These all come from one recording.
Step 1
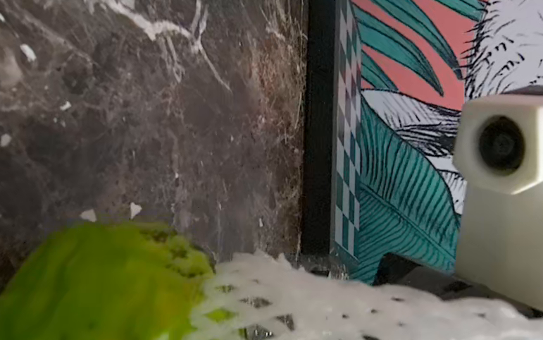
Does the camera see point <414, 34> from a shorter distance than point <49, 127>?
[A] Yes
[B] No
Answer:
[B] No
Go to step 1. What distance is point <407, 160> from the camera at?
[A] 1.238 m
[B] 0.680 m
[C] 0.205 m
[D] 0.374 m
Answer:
[B] 0.680 m
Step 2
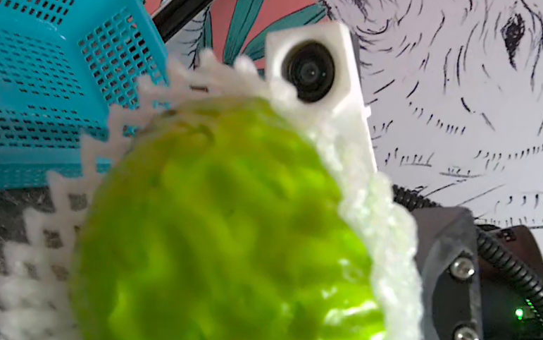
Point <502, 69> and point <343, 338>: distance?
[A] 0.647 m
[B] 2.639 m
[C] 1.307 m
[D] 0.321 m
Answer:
[A] 0.647 m
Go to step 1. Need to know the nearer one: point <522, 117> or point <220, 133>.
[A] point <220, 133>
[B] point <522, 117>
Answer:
[B] point <522, 117>
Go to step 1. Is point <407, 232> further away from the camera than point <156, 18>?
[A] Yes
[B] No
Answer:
[A] Yes
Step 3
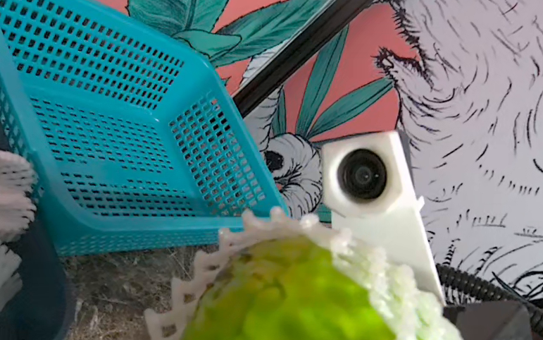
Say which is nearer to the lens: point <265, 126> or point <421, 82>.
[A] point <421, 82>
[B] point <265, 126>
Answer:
[A] point <421, 82>
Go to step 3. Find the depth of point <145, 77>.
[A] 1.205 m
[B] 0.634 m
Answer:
[B] 0.634 m
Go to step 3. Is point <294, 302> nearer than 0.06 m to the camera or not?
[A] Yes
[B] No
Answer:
[B] No
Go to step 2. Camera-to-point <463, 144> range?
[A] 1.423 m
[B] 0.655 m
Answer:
[B] 0.655 m
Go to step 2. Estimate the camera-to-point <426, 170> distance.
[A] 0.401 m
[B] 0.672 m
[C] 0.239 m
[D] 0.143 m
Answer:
[B] 0.672 m
